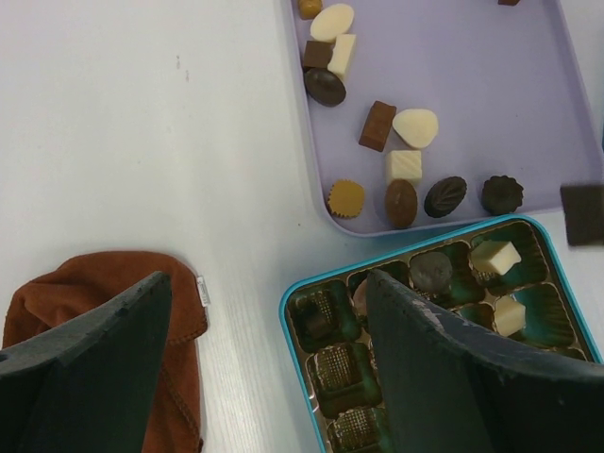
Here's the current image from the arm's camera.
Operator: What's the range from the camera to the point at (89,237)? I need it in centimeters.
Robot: about 32.7 centimeters
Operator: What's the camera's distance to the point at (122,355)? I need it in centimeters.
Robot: about 9.5 centimeters
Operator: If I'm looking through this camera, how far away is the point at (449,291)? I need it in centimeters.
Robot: about 29.8 centimeters
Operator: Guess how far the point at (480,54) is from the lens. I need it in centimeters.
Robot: about 35.1 centimeters
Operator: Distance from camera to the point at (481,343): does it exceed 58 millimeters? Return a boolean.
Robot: true
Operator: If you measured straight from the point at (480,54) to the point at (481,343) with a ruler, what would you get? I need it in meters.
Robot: about 0.336 meters
